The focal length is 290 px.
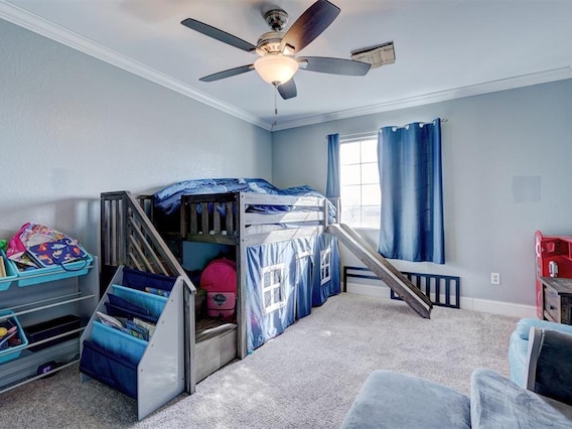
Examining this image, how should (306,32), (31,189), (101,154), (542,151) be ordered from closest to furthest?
(306,32) → (31,189) → (101,154) → (542,151)

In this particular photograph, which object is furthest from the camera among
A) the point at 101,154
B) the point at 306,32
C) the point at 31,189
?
the point at 101,154

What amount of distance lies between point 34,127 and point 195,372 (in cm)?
208

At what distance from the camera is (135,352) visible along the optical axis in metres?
1.68

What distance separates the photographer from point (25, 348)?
188cm

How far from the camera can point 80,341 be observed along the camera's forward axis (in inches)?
80.3

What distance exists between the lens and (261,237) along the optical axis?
249 centimetres

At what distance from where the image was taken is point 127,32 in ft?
7.24

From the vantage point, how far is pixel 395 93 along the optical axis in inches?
134

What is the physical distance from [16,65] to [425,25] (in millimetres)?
2921

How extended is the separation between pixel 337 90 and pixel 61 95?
8.53ft

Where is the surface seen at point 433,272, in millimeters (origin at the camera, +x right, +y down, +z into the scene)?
(1776, 699, 3563)

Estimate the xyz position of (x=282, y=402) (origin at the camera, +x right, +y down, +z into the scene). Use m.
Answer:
(-0.02, 1.13, 1.76)

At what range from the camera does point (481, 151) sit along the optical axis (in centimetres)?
329

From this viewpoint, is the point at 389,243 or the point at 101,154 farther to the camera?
the point at 389,243

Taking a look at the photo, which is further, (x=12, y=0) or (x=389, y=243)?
(x=389, y=243)

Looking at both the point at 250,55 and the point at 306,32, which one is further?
the point at 250,55

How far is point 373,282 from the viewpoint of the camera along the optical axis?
392 cm

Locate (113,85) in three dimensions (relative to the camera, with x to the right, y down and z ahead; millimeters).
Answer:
(-1536, -1149, 2559)

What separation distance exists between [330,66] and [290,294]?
2.05 m

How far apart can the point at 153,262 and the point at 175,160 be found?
53.4 inches

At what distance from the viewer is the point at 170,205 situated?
268 cm

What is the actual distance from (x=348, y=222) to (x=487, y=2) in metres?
2.70
